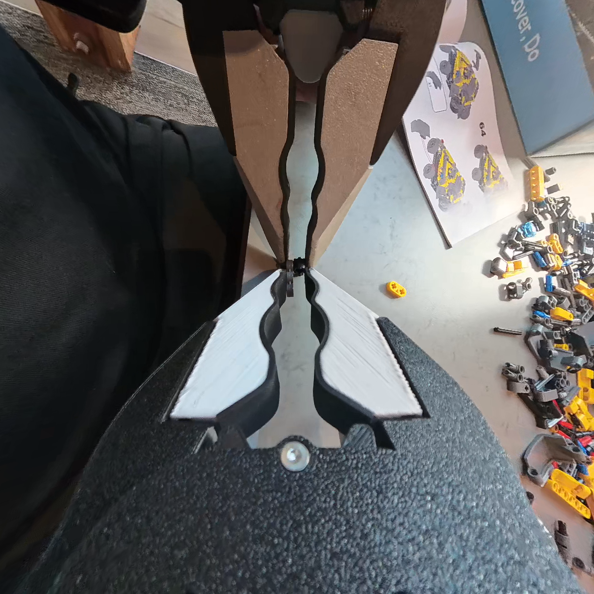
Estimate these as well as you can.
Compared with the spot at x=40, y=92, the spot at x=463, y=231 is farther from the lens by 10 cm.
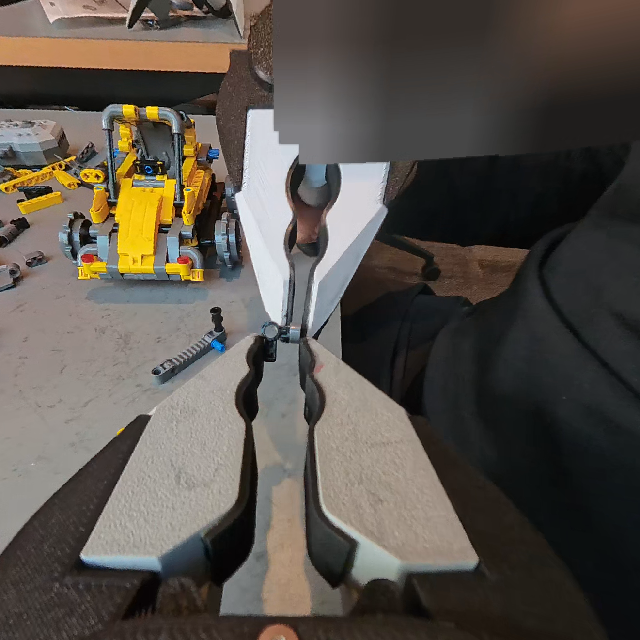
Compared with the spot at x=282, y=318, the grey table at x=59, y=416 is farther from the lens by 4 cm.
